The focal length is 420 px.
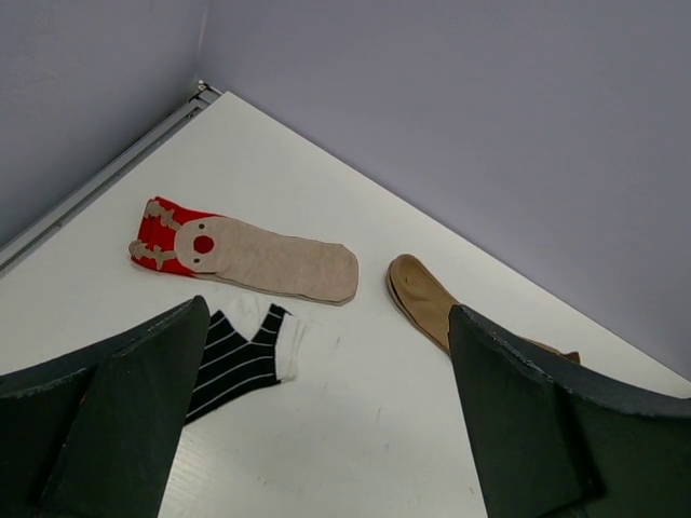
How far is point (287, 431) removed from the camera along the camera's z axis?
15.61 inches

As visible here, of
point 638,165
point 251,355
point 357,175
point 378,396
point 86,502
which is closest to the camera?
point 86,502

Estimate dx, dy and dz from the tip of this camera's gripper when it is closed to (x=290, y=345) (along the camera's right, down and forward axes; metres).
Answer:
(-0.048, 0.068, 0.279)

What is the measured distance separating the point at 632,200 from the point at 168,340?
58.1cm

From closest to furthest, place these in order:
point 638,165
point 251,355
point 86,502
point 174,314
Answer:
1. point 86,502
2. point 174,314
3. point 251,355
4. point 638,165

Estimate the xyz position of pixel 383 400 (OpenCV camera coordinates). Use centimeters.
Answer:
(4.3, 14.9, 45.2)

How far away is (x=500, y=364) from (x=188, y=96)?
634 mm

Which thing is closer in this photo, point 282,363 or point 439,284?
point 282,363

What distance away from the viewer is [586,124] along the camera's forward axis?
0.48 metres

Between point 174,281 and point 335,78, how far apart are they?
32.5 centimetres

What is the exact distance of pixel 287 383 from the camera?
42.0 cm

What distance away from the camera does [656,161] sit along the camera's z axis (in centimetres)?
47.8

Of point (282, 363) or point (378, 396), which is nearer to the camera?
point (282, 363)

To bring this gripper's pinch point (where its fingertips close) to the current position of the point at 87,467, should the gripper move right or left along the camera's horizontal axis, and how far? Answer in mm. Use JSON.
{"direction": "left", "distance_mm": 44}

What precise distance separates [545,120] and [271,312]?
384 millimetres

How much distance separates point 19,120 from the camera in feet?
1.17

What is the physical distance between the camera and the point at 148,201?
441 millimetres

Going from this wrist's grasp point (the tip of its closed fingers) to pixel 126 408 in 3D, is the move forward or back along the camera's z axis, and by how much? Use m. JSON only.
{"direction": "back", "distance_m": 0.054}

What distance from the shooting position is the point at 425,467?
43.2 cm

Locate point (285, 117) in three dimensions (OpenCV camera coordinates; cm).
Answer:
(-8.5, -21.0, 61.2)

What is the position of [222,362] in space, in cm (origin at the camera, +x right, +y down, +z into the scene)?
(-11.4, 9.5, 39.8)

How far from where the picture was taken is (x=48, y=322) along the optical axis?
1.191ft

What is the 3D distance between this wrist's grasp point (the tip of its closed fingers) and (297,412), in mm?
293

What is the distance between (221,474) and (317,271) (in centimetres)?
22.9

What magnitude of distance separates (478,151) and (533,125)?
0.07m

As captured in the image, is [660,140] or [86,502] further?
[660,140]

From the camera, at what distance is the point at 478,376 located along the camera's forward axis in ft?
0.38
